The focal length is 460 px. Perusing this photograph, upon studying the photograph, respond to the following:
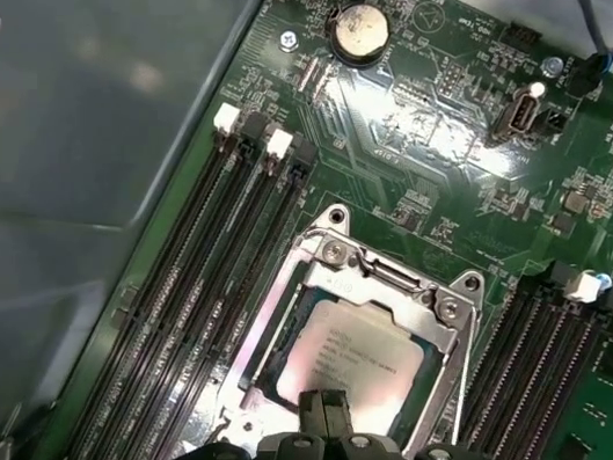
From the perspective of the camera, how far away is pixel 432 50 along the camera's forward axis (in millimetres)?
177

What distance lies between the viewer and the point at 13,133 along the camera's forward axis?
0.284 feet

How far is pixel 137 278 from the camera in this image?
0.17 metres

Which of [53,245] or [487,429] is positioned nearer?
[53,245]

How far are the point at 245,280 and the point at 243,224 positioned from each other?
0.070ft

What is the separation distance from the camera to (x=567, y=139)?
0.576 feet

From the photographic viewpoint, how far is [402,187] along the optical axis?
17.5 centimetres

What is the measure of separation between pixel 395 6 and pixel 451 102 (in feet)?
0.14

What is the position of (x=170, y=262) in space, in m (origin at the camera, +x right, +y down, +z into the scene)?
(-0.051, 0.012, 0.172)

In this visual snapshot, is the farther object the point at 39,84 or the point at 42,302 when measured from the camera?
the point at 42,302

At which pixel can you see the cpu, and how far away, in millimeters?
(360, 358), 164 millimeters

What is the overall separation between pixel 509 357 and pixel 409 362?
38 millimetres

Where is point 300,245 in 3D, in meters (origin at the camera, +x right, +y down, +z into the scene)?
(-0.002, 0.006, 0.172)

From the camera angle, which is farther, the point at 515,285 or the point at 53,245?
the point at 515,285

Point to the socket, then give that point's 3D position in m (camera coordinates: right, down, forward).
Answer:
[380,274], at (0.027, 0.016, 0.168)

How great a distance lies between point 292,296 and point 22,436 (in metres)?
0.11

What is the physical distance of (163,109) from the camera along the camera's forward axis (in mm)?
147

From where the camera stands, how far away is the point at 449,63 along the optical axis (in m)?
0.18

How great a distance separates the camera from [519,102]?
0.533 feet
